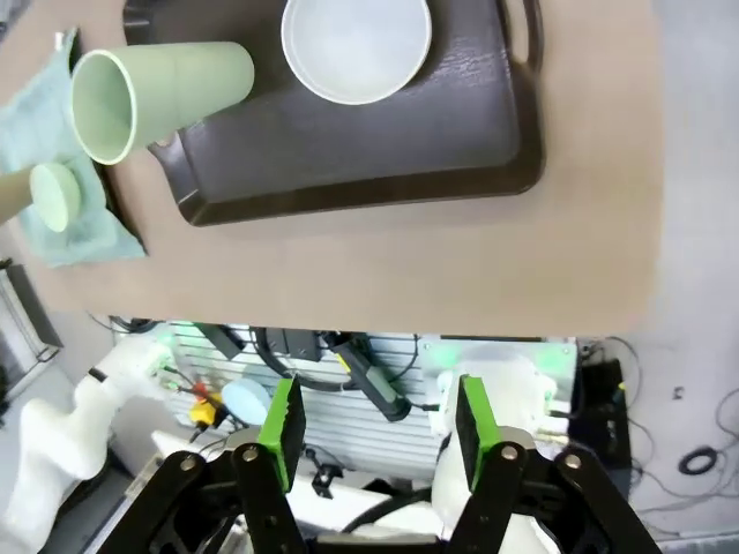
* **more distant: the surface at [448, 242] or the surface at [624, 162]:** surface at [448, 242]
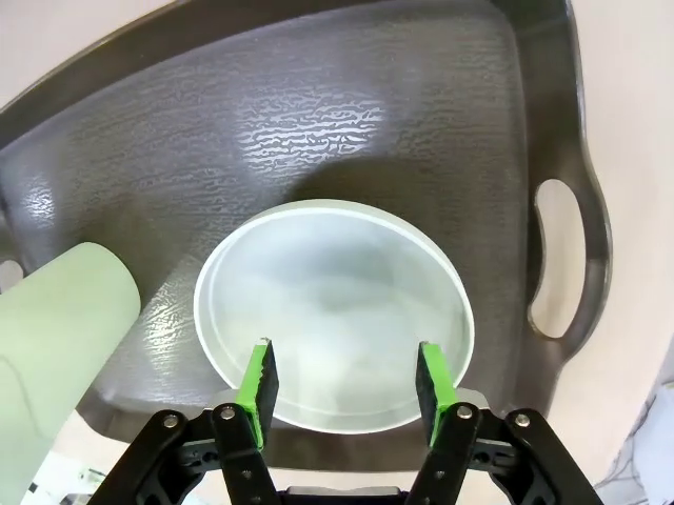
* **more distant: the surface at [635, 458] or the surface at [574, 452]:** surface at [635, 458]
